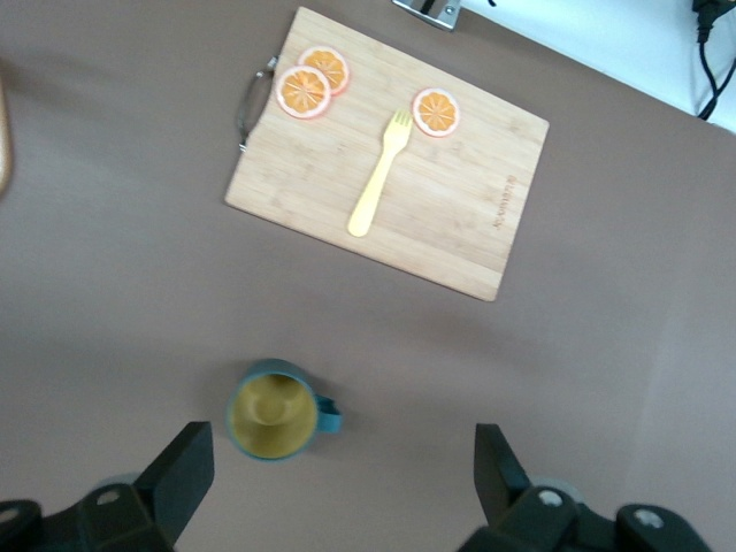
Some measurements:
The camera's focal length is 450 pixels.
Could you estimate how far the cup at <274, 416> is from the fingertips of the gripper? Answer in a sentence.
The distance separating the cup at <274, 416> from the fingertips is 333 millimeters.

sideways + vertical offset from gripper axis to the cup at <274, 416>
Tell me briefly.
Go 94 millimeters left and 109 millimeters down.

